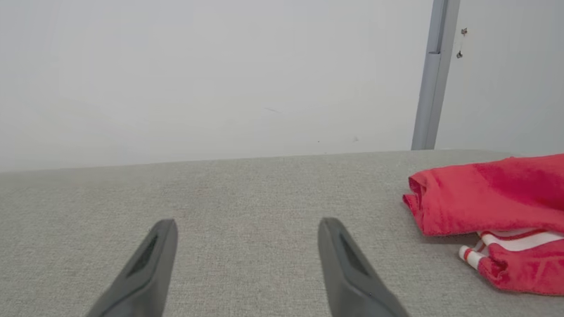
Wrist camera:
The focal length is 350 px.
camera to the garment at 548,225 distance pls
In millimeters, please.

Around 274 millimeters

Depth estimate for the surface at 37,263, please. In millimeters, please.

Around 274 millimeters

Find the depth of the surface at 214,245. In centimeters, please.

Around 29 centimeters

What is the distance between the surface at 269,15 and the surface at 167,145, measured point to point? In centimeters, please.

Around 30 centimeters

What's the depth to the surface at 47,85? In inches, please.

Around 23 inches

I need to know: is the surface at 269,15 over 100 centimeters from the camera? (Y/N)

N

